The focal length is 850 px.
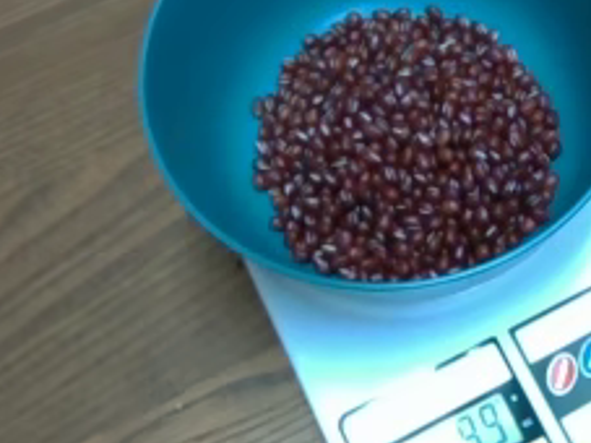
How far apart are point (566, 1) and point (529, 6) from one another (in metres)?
0.02

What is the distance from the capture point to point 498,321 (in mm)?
323

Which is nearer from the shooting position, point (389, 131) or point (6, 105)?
point (389, 131)

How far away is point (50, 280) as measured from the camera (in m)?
0.39

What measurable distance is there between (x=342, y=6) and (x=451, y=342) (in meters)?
0.15

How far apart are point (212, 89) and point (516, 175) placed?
0.12m

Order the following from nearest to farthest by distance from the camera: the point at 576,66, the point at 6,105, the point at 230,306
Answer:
the point at 576,66 < the point at 230,306 < the point at 6,105

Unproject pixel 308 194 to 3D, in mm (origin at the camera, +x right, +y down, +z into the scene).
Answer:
(6, -10, 329)

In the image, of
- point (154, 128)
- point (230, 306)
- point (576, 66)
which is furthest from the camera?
point (230, 306)

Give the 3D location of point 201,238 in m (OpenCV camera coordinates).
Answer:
(-0.039, 0.007, 0.387)

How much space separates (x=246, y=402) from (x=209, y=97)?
12.2 centimetres

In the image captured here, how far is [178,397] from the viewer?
36.0cm

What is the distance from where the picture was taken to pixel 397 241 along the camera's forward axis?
1.019 feet

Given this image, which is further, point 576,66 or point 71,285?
point 71,285

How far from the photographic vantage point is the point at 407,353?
326mm

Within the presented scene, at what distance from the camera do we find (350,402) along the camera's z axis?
1.063ft

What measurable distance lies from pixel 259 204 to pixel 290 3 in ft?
0.28

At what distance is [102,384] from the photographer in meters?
0.37

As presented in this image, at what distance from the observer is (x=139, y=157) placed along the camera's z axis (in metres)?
0.41

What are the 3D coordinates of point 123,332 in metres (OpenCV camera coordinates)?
(-0.069, 0.046, 0.376)

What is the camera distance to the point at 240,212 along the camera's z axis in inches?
12.80

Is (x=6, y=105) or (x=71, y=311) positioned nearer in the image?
(x=71, y=311)

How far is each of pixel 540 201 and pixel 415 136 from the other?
5.4 centimetres
